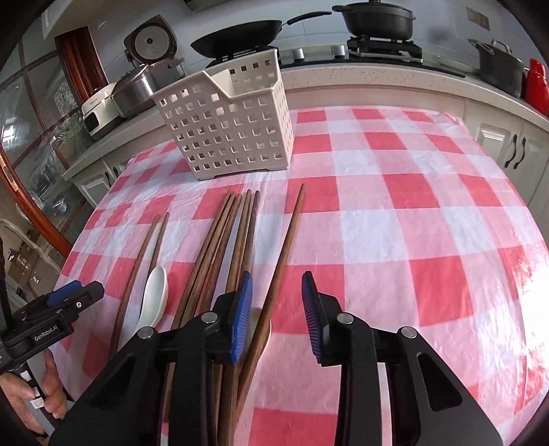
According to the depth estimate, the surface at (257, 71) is 22.6cm from the camera.
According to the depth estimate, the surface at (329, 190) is 22.2cm from the camera.
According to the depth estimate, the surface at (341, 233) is 18.3cm from the camera.
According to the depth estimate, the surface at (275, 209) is 22.2cm from the camera.
